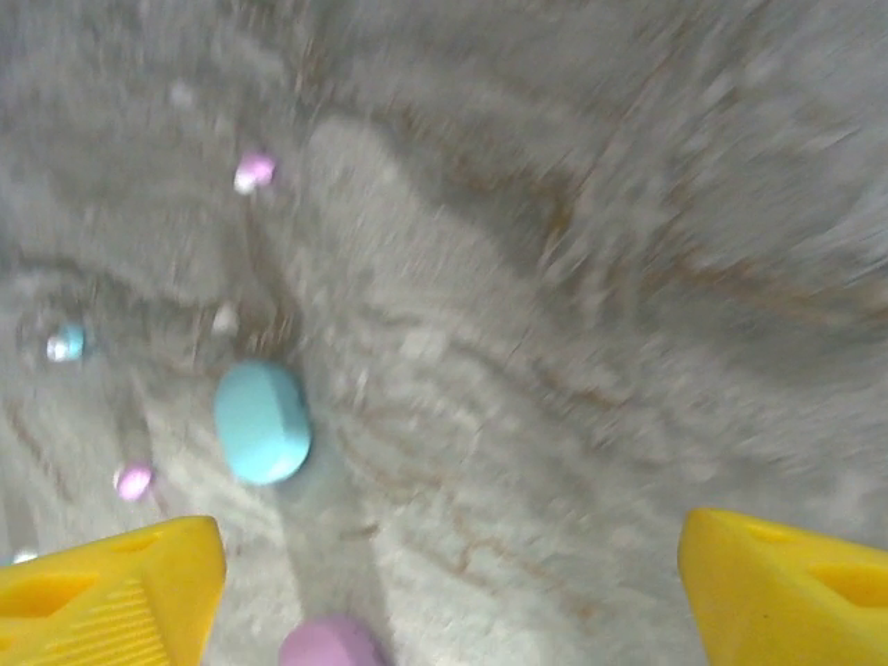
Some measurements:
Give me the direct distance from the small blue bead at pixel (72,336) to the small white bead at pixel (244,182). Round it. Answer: Approximately 17 cm.
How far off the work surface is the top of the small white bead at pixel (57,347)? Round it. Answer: Approximately 2 cm.
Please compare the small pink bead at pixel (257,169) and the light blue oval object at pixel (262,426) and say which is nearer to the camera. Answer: The light blue oval object.
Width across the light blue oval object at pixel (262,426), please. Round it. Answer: Approximately 5 cm.
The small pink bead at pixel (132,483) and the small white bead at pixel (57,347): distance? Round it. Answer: Approximately 12 cm.
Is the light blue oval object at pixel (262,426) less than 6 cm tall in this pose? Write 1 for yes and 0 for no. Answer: 1
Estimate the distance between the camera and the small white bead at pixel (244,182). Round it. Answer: Approximately 32 cm.
